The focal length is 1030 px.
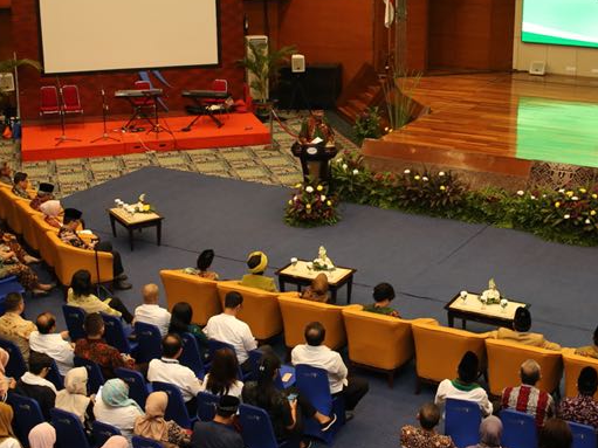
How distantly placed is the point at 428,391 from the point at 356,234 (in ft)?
13.5

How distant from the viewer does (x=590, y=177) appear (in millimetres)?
12828

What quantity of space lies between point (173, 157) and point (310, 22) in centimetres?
480

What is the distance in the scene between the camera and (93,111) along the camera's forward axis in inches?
706

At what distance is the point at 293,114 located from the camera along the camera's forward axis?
1900cm

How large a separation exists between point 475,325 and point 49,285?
4.52 meters

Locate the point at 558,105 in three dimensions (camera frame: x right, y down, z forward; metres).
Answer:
(4.21, -1.92, 16.48)

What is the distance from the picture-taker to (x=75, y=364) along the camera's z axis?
810 cm

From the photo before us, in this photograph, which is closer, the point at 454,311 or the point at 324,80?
the point at 454,311

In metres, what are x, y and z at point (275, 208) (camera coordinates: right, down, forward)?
(-0.31, -0.21, 13.69)

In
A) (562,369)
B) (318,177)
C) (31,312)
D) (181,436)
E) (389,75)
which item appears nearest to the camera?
(181,436)

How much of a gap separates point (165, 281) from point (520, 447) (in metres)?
4.16

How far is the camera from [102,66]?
17717mm

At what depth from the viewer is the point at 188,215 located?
13451mm

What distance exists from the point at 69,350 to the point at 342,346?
2.42m

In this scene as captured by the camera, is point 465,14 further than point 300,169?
Yes

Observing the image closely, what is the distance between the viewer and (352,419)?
8.35 metres

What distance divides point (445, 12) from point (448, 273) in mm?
9354

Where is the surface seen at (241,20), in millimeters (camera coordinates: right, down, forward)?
(-1014, -3621, 18220)

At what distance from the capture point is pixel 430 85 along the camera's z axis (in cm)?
1811

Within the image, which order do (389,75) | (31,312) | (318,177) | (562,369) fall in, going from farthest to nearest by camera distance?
(389,75) → (318,177) → (31,312) → (562,369)

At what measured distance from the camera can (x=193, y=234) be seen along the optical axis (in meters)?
12.8

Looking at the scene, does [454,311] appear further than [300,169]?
No
